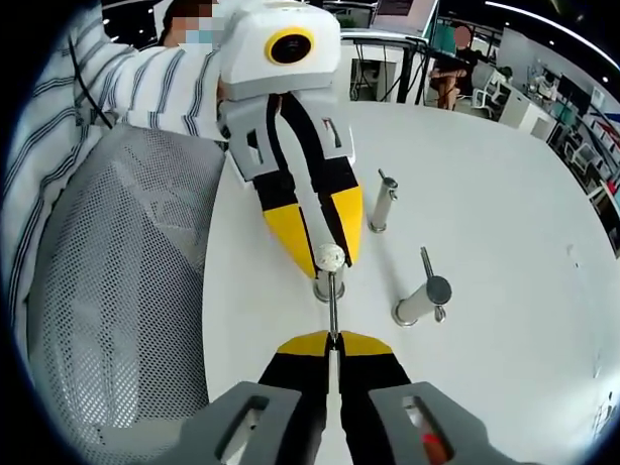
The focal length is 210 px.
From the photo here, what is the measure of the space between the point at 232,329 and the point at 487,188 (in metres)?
0.385

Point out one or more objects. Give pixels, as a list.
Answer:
- mesh office chair (119, 294)

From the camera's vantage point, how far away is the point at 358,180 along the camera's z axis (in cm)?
25.5

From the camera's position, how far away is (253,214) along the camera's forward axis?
0.768 ft

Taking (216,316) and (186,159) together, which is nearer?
(216,316)

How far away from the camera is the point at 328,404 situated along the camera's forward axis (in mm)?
125

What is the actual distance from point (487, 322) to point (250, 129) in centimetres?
26.3

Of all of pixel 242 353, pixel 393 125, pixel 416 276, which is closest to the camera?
pixel 242 353

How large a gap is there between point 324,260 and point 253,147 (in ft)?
0.272

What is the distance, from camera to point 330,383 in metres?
0.135

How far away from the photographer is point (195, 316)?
199mm

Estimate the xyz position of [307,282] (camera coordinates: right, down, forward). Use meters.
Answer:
(-0.002, 0.045, 0.186)

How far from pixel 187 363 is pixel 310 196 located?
229 mm

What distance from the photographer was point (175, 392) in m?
0.129

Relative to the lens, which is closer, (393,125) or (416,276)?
(416,276)

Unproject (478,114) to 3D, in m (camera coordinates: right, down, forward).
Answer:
(2.483, -1.826, 2.102)

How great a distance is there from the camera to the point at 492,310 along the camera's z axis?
0.490 feet

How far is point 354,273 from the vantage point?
188 mm
